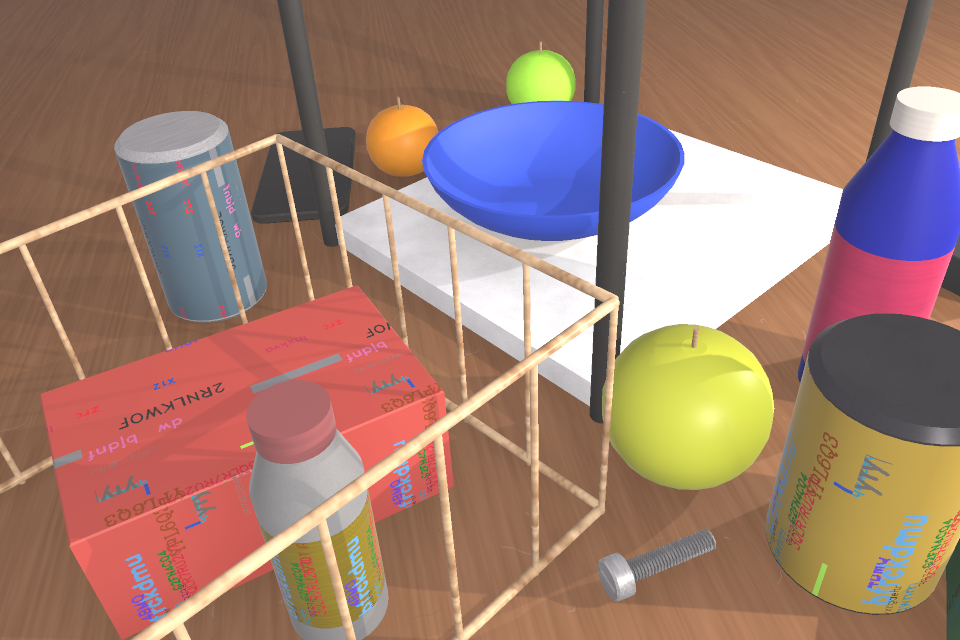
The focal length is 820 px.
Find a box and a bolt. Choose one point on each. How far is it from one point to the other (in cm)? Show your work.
Box: pixel (194, 451), depth ≈ 35.2 cm
Bolt: pixel (650, 563), depth ≈ 35.9 cm
Difference in the image plane ≈ 20.4 cm
Depth difference = 35.9 - 35.2 = 0.7 cm
Total distance = √(difference in the image plane² + depth difference²) = √(20.4² + 0.7²) = 20.4 cm
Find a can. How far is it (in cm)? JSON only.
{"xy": [189, 215], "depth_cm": 48.5}
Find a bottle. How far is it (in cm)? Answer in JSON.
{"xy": [296, 486], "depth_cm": 29.3}
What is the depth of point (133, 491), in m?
0.335
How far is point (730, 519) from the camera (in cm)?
39.1
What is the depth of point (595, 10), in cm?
69.2
